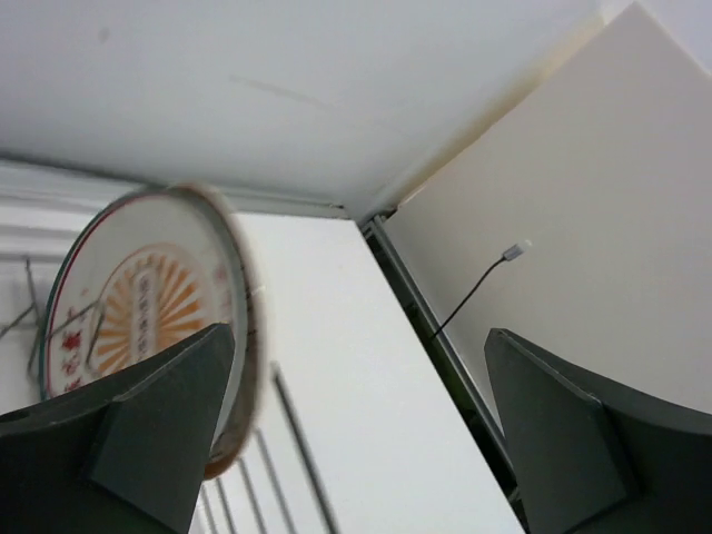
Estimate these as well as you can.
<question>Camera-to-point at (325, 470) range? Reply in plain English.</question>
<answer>Depth: 458 millimeters.</answer>
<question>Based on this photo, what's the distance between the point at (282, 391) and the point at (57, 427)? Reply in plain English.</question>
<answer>Close to 428 millimeters.</answer>
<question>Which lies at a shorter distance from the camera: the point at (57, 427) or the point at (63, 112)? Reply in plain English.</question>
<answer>The point at (57, 427) is in front.</answer>
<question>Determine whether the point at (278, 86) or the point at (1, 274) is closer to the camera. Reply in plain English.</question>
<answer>The closer one is the point at (1, 274).</answer>
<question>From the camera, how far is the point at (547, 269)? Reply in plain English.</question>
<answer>Maybe 799 millimeters.</answer>
